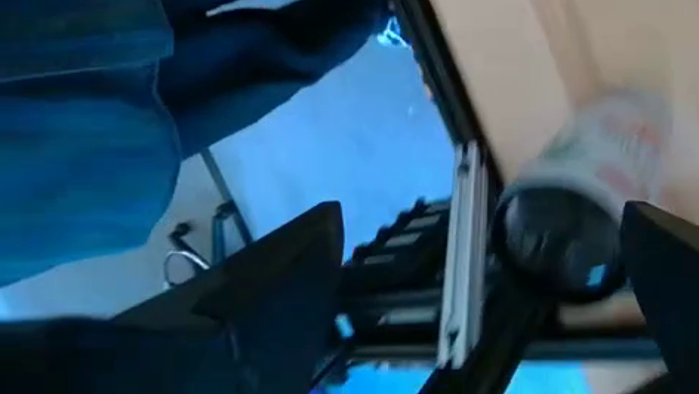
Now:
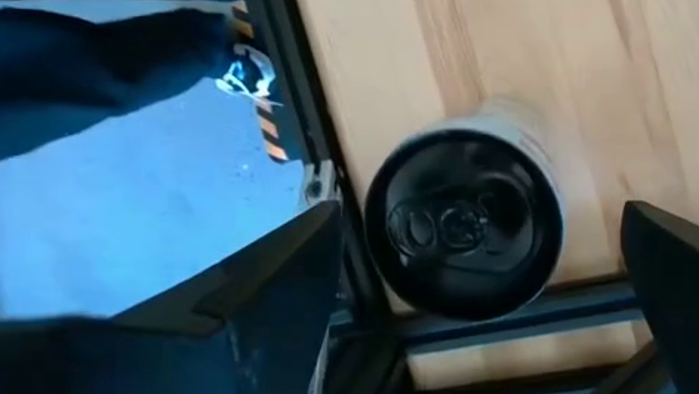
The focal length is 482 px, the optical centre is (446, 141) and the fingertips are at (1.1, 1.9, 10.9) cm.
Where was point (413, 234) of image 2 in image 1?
[525, 244]
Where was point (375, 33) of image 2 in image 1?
[502, 32]
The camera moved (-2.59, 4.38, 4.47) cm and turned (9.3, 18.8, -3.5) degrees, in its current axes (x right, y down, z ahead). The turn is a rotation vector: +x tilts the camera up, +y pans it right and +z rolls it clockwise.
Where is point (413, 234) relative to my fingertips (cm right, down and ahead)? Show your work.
In image 1: (525, 244)
Lens distortion: small
Without the rotation = (525, 244) rotated by (-9.3, -18.8, 3.5) degrees = (356, 331)
Shift in y = 331 - 234 = 97 px
Pixels from centre = 331 - 141 = 190 px
Depth = (focal length · move down - pixels from centre · move ahead) / shift = (482 · 4.38 - 190 · 4.47) / 97 = (2111.16 - 849.3) / 97 = 1261.86 / 97 = 13.0 cm
Right of the camera = (x - centre x) · depth / focal length = (413 - 446) · 13.0 / 482 = -0.9 cm
Down from the camera = (y - centre y) · depth / focal length = (234 - 141) · 13.0 / 482 = 2.5 cm
From the fingertips = (right, down, depth) - fingertips = (-0.9, 2.5, 13.0) - (1.1, 1.9, 10.9) = (-2.0, 0.6, 2.1) cm
Between the fingers? no
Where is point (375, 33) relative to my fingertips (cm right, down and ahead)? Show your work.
In image 1: (502, 32)
Lens distortion: small
Without the rotation = (502, 32) rotated by (-9.3, -18.8, 3.5) degrees = (346, 110)
Shift in y = 110 - 33 = 77 px
Pixels from centre = 110 - 141 = -31 px
Depth = (focal length · move down - pixels from centre · move ahead) / shift = (482 · 4.38 - (-31) · 4.47) / 77 = (2111.16 - (-138.57)) / 77 = 2249.73 / 77 = 29.2 cm
Right of the camera = (x - centre x) · depth / focal length = (375 - 446) · 29.2 / 482 = -4.3 cm
Down from the camera = (y - centre y) · depth / focal length = (33 - 141) · 29.2 / 482 = -6.5 cm
From the fingertips = (right, down, depth) - fingertips = (-4.3, -6.5, 29.2) - (1.1, 1.9, 10.9) = (-5.4, -8.4, 18.3) cm
Between the fingers? no
